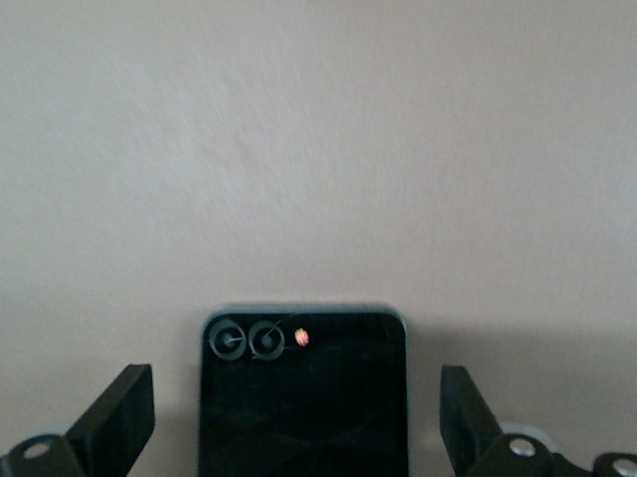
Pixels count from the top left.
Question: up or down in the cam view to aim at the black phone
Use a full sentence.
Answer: Pointing the TCP at the black phone means moving it in the image down.

